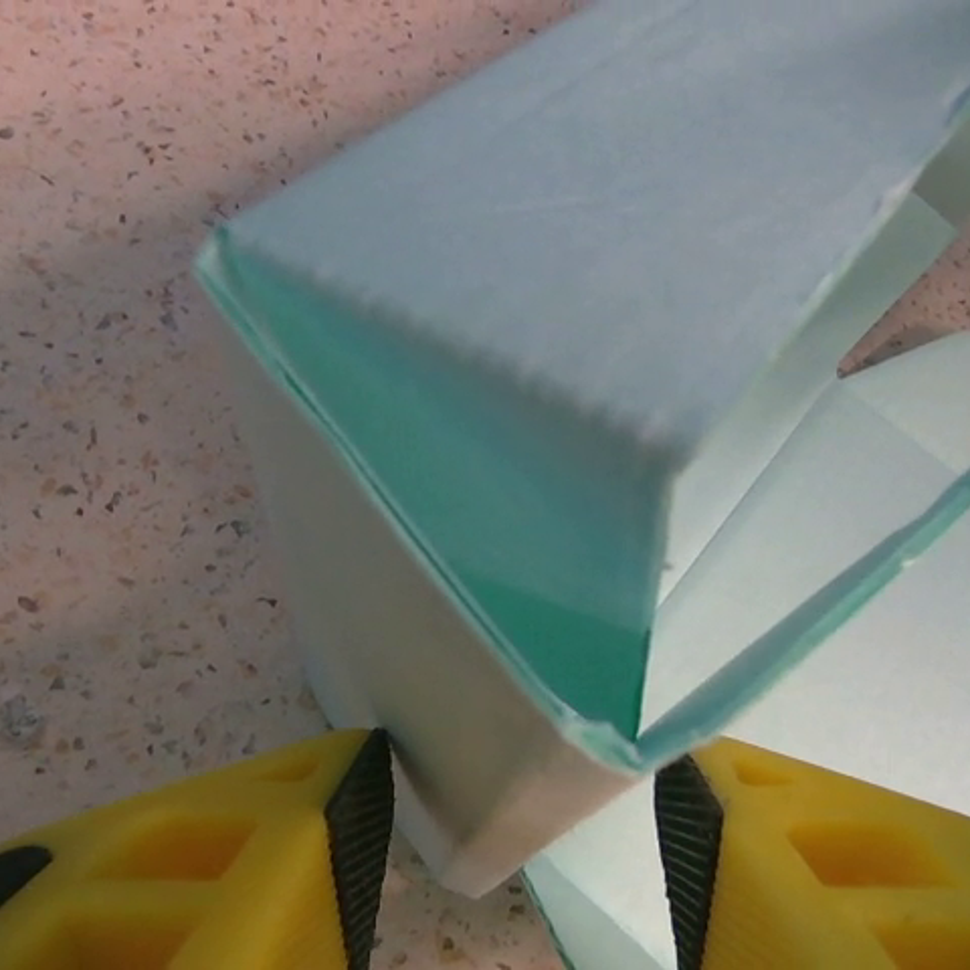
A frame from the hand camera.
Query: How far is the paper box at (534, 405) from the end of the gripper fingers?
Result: Approx. 6 cm.
